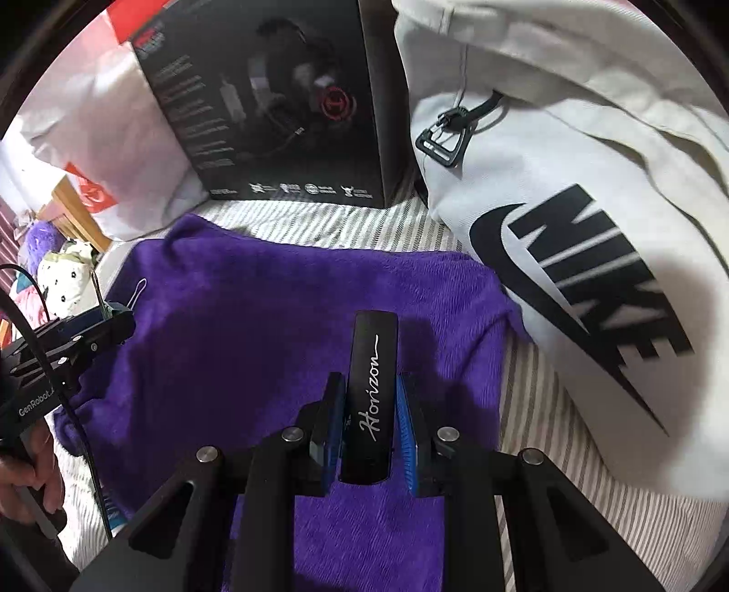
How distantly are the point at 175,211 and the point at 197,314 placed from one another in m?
0.17

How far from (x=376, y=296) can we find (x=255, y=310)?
0.09 meters

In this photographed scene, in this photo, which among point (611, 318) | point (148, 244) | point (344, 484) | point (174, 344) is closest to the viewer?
point (611, 318)

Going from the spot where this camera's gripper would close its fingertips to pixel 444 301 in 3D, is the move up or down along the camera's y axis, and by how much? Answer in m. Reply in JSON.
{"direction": "up", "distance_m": 0.041}

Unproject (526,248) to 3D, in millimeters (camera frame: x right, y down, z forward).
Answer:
(73, -28, 115)

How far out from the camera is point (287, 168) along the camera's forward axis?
0.21 meters

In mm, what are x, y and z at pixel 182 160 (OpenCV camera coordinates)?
(-209, -165, 226)

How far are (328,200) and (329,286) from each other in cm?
10.9

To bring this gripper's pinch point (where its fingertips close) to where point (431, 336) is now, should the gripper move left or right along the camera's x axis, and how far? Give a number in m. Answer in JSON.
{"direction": "right", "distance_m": 0.033}

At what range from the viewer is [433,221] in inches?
8.57

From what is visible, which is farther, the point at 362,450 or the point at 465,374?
the point at 465,374

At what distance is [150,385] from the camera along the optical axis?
0.552 feet

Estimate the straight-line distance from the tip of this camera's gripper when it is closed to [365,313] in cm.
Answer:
3.5

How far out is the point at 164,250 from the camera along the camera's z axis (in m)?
0.20

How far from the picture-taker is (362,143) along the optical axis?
0.18 m

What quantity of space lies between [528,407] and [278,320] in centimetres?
16.9

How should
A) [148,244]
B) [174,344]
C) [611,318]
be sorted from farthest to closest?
[148,244], [174,344], [611,318]

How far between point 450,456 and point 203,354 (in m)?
0.18

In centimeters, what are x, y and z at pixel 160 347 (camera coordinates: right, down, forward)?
(-17.5, 3.1, 18.4)

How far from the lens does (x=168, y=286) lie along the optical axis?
21.1 cm

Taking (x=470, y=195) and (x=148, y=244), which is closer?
(x=470, y=195)

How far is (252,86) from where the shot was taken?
0.466ft

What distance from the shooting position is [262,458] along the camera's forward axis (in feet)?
0.20

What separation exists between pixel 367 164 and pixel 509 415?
198 mm

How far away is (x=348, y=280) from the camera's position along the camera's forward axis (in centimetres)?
16.6

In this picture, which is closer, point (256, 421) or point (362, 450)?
point (362, 450)

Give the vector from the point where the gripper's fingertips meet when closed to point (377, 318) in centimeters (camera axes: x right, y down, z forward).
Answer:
(0.2, -3.2, 0.1)
